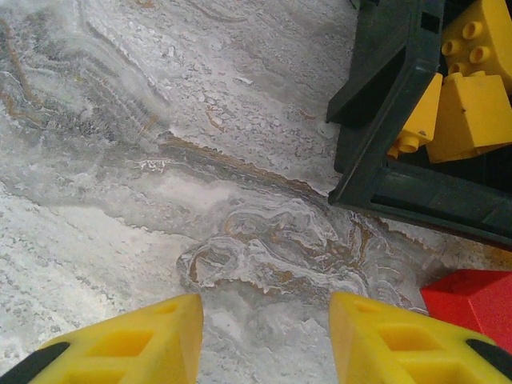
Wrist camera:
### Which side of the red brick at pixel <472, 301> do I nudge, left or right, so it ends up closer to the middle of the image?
right

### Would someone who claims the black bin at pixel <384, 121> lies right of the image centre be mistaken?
no

